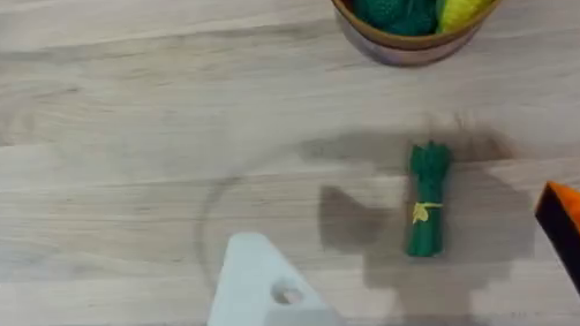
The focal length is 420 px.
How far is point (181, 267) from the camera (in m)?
0.404
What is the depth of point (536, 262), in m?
0.373
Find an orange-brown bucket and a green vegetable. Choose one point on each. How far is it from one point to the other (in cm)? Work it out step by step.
Orange-brown bucket: at (407, 46), depth ~ 33.6 cm
Green vegetable: at (428, 202), depth ~ 36.3 cm
Difference in the image plane ~ 12.6 cm
Depth difference = 36.3 - 33.6 = 2.7 cm
Straight-line distance = sqrt(difference in the image plane**2 + depth difference**2) = sqrt(12.6**2 + 2.7**2) = 12.9 cm
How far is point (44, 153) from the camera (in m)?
0.423
